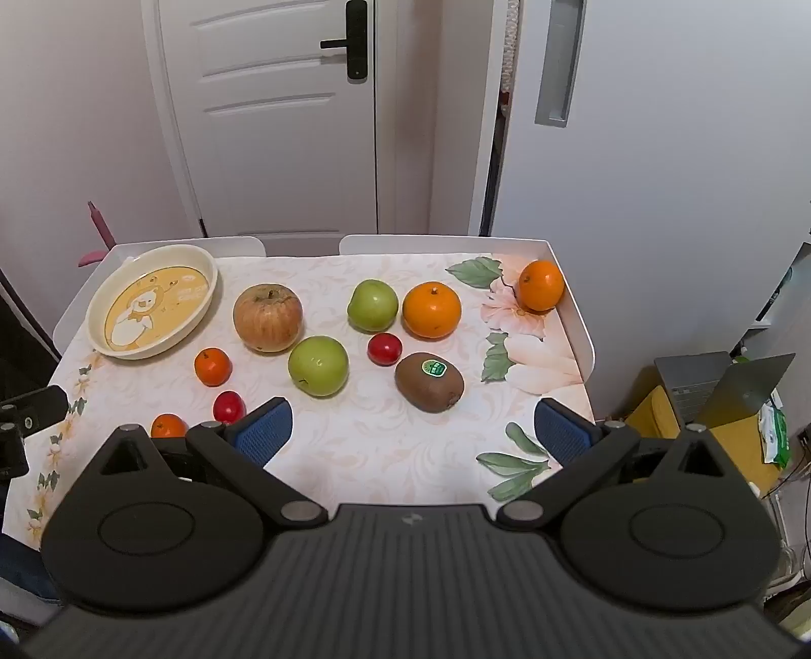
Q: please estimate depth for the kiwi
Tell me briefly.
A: Looking through the camera, the kiwi is about 0.320m away.
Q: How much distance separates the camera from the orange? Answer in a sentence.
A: Seen from the camera, the orange lies at a depth of 0.401m.
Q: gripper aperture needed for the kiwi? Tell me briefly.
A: Measured across, the kiwi comes to 0.061m.
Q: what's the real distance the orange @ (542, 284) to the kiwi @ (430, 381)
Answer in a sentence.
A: The direct distance between the orange and the kiwi works out to 0.178m.
